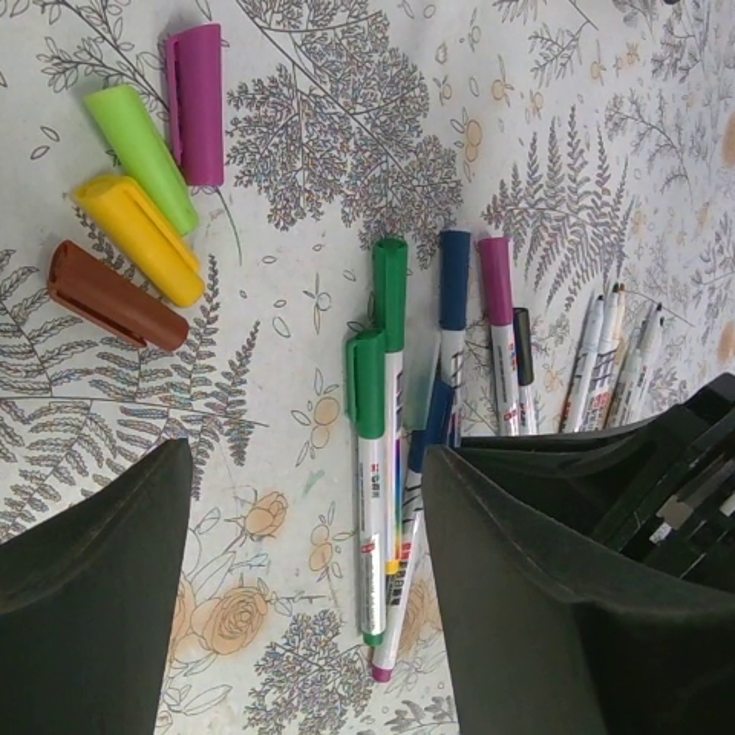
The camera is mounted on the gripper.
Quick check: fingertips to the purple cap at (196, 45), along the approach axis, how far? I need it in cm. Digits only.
9.4
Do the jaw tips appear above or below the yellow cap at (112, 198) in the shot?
Below.
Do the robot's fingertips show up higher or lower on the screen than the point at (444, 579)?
Higher.
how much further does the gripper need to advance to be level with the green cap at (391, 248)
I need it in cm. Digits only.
10.9
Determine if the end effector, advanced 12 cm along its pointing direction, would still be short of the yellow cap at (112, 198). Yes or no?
No.
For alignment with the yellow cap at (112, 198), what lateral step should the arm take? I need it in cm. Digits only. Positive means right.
-4.9
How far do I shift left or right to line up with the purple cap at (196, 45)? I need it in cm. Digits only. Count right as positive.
-3.0
